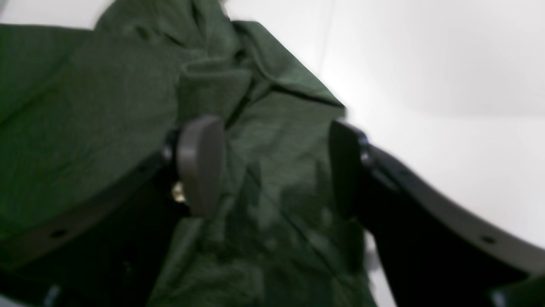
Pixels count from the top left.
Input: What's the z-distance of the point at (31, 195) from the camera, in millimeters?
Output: 276 mm
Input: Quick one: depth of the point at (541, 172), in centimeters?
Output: 19.2 cm
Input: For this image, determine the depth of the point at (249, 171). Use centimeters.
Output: 23.0 cm
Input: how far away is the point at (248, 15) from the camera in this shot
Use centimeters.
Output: 23.0 cm
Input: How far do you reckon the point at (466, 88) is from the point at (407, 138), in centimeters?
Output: 6.5 cm
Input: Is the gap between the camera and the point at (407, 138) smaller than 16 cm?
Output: no
